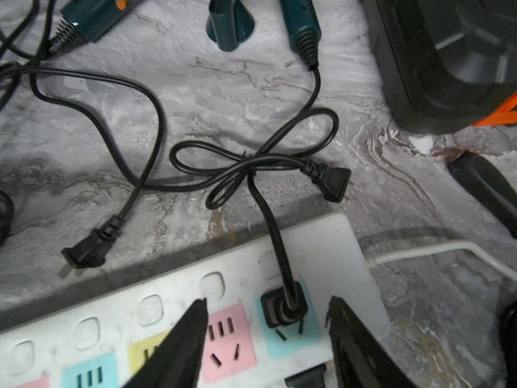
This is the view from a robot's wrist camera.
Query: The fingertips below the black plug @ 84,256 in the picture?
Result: Yes.
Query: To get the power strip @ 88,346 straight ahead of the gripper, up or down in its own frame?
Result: Down.
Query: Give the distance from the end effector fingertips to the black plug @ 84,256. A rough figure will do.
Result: 15 cm.
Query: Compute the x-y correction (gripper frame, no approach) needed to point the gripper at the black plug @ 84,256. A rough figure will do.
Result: Left 14 cm; down 3 cm.
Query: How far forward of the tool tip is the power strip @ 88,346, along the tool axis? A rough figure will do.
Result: 2 cm.
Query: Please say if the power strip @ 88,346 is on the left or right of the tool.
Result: Left.
